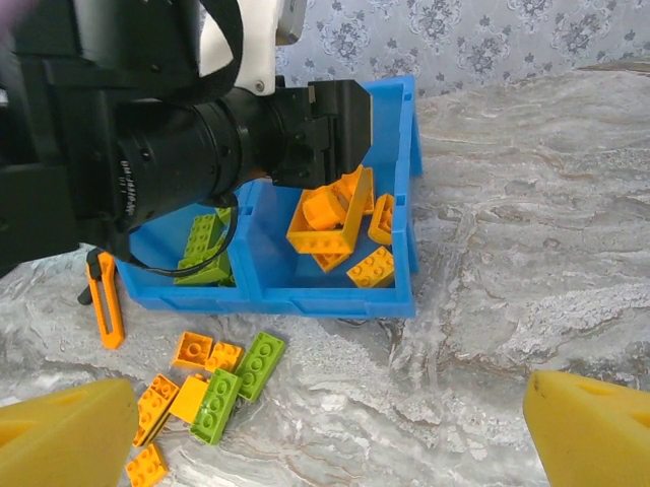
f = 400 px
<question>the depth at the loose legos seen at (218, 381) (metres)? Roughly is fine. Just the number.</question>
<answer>0.38</answer>
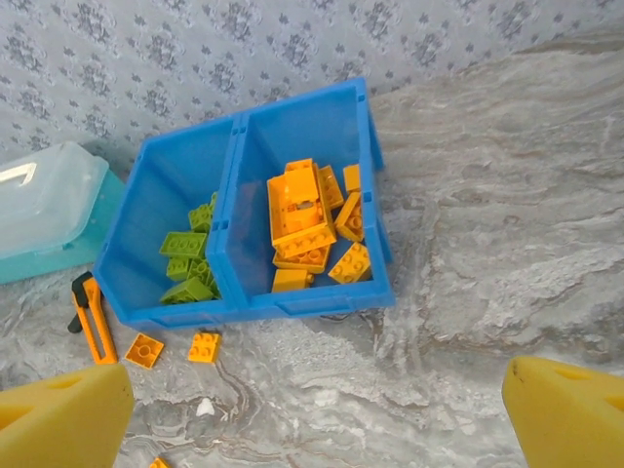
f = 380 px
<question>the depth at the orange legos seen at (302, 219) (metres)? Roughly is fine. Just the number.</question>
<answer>0.42</answer>
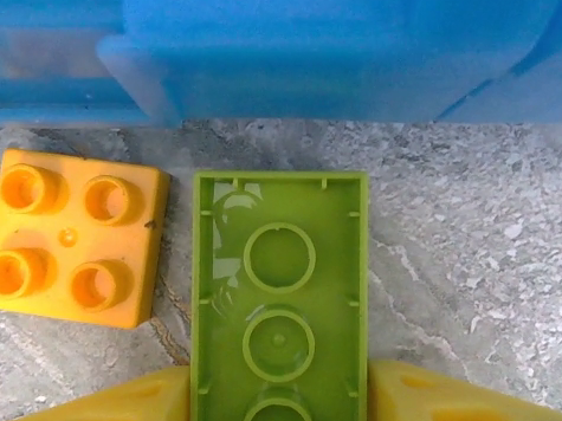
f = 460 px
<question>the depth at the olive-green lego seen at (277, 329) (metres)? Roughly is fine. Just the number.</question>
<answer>0.09</answer>
